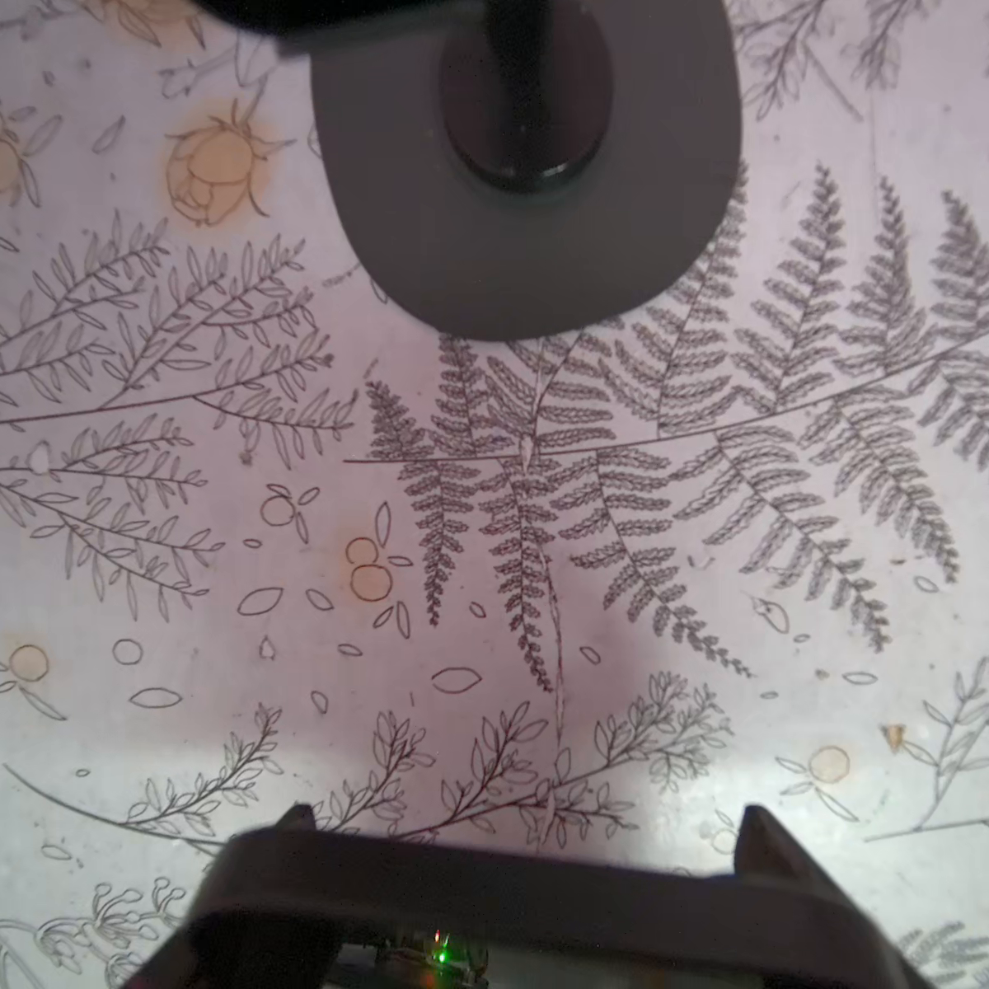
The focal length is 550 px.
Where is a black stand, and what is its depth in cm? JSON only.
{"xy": [527, 67], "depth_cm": 10.3}
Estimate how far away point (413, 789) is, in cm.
12.4
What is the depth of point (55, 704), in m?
0.124
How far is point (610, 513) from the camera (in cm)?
11.7
